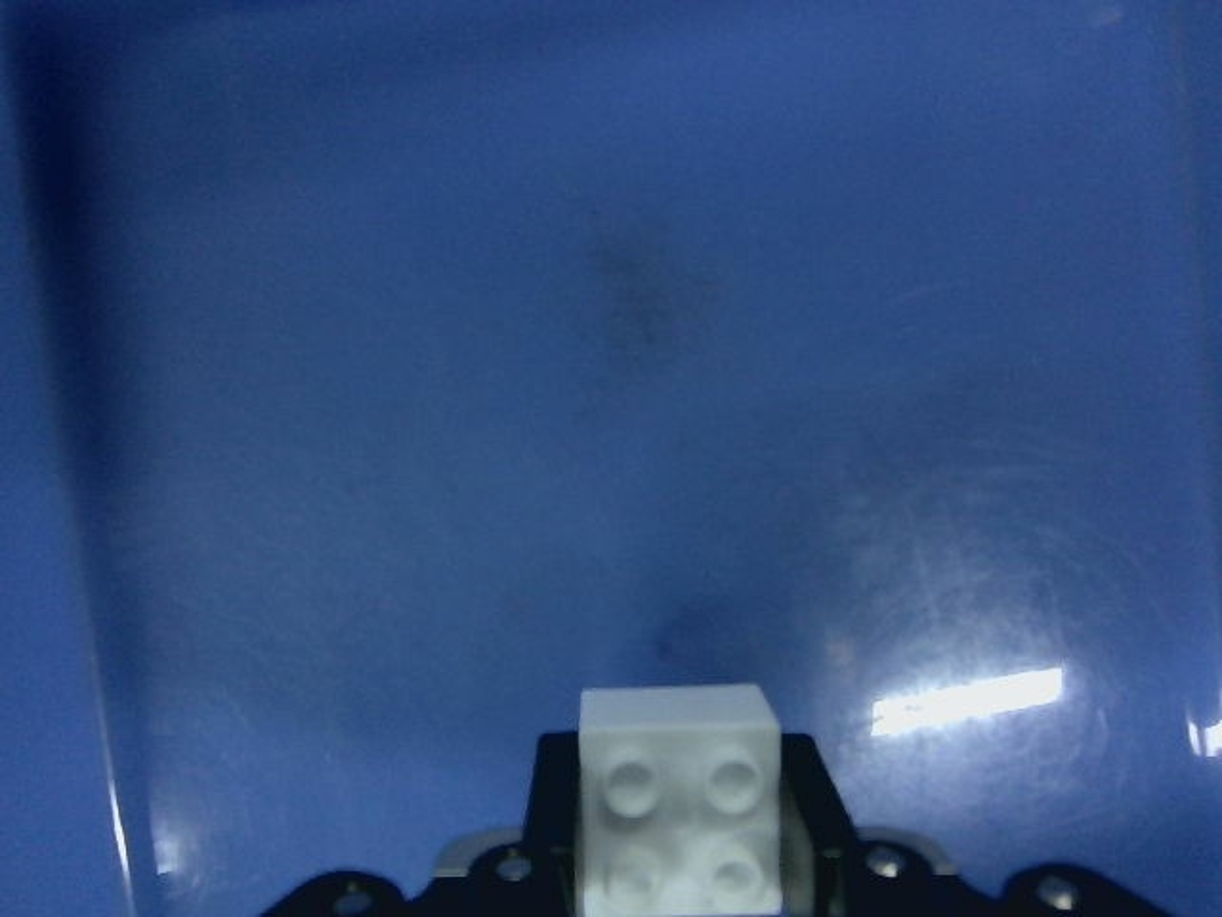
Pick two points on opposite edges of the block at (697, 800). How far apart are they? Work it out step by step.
Real span: about 3.0 cm
Endpoints: (581, 800), (778, 800)
Span in pixels = 778 - 581 = 197 px
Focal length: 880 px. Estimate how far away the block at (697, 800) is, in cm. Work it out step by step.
Depth = focal length * real span / span in pixels = 880 * 3.0 / 197 = 13.4 cm
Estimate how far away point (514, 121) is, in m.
0.164
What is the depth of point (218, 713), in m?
0.167
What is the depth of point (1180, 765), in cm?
17.2
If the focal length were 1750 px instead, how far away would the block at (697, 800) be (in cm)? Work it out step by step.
Depth = focal length * real span / span in pixels = 1750 * 3.0 / 197 = 26.6 cm
